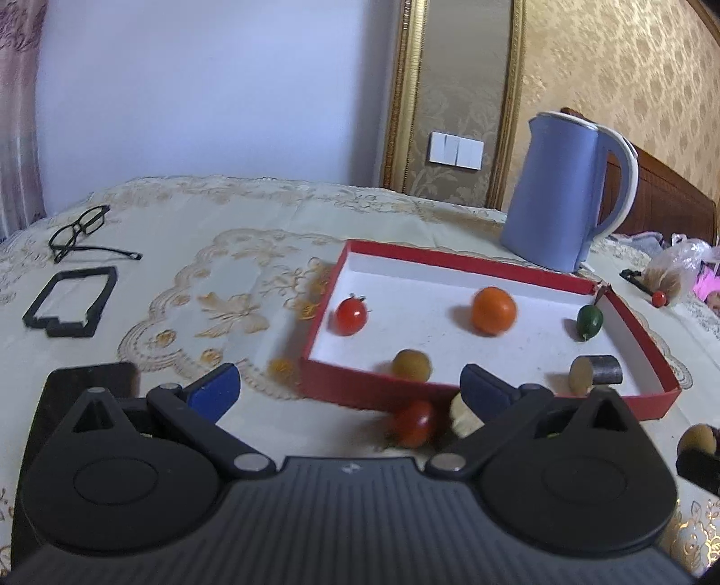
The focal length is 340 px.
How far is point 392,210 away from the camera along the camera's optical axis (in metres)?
0.587

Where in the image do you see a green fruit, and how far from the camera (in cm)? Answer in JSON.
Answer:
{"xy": [590, 322], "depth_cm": 27.2}

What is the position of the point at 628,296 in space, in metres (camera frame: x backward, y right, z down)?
(-0.389, 0.435, 0.018)

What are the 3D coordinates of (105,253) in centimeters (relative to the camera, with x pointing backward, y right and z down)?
(-34.0, -30.7, -4.0)

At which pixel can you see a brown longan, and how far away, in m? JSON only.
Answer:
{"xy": [411, 365], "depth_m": 0.206}

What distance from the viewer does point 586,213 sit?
39.5cm

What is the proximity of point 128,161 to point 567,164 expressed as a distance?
113.7 centimetres

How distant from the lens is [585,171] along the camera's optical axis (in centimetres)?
37.2

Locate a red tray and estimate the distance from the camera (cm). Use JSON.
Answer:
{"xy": [360, 389], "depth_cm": 18.8}

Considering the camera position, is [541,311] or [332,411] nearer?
[332,411]

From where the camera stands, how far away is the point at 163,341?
226 mm

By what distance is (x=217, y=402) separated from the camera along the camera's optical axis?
11.2 cm

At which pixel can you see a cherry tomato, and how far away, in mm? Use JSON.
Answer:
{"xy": [351, 316], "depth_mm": 253}

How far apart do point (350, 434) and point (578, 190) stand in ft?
1.454

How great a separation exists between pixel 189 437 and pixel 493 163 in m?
1.072

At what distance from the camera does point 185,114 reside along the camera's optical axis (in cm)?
82.0

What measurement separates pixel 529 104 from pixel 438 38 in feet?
1.285

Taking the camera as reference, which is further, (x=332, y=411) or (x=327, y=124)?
(x=327, y=124)

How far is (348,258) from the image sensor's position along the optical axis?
348 mm

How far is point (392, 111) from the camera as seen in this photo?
82.2 centimetres

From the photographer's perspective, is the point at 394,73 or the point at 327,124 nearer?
the point at 394,73
